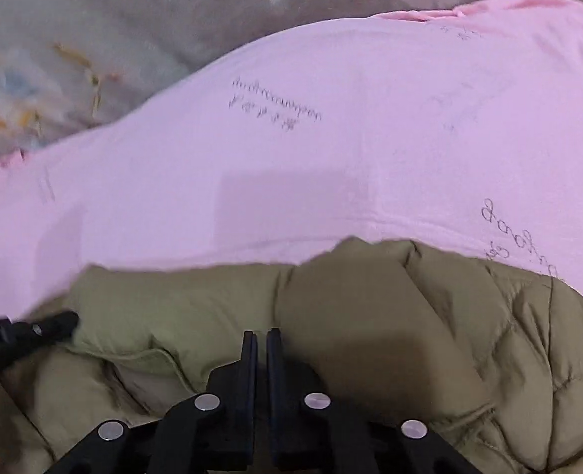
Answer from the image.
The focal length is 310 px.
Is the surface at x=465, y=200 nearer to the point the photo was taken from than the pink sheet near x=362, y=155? yes
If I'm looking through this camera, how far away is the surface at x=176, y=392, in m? 0.138
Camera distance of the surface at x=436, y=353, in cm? 9.0
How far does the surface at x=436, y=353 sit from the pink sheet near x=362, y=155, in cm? 13.1
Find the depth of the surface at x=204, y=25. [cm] 29.8
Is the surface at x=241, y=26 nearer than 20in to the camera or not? yes
